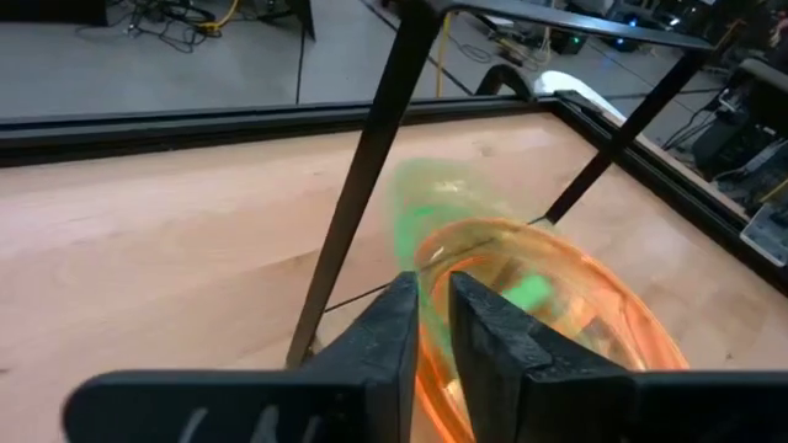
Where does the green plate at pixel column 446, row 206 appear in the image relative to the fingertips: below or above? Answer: above
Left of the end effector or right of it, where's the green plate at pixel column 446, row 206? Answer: right
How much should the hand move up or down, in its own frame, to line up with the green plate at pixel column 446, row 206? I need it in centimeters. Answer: down 4.4 cm
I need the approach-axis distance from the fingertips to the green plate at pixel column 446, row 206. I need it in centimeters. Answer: approx. 22.5 cm
